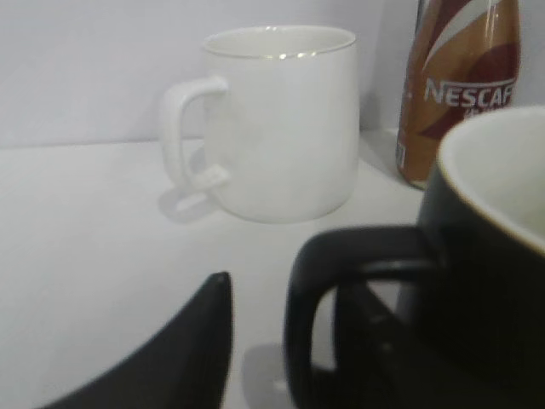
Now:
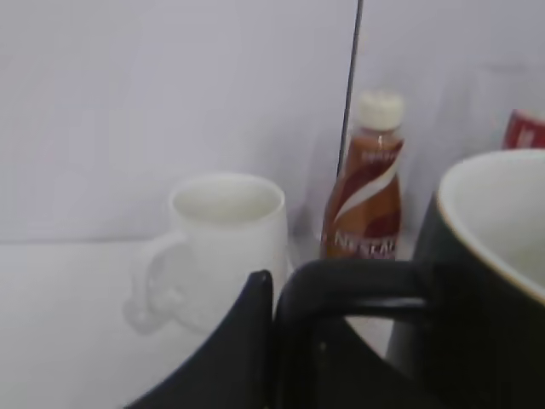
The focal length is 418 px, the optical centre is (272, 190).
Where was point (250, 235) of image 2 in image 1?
[312, 73]
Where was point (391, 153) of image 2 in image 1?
out of view
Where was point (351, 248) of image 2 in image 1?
[448, 101]
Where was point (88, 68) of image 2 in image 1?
out of view
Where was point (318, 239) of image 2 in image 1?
[389, 134]
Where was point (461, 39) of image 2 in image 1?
out of view
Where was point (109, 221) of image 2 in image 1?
[140, 121]
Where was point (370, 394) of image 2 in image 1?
on the gripper
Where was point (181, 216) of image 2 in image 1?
[219, 54]
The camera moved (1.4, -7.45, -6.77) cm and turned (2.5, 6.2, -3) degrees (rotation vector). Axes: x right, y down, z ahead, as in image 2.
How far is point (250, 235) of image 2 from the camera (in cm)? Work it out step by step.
Same point in image 1: (312, 73)
Lens distortion: small
Without the rotation = (312, 73) rotated by (-2.5, -6.2, 3) degrees = (272, 94)
Disparity in y = 94 − 235 = -141 px
Pixels from centre = 94 − 190 = -96 px
Depth = (focal length × move down − pixels from centre × move ahead) / disparity = (418 × (-7.45) − (-96) × (-6.77)) / (-141) = (-3114.1 − 649.92) / (-141) = -3764.02 / (-141) = 26.7 cm
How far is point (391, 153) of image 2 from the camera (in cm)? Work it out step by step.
Same point in image 1: out of view, so can't triangulate
Depth ≈ 28.4 cm
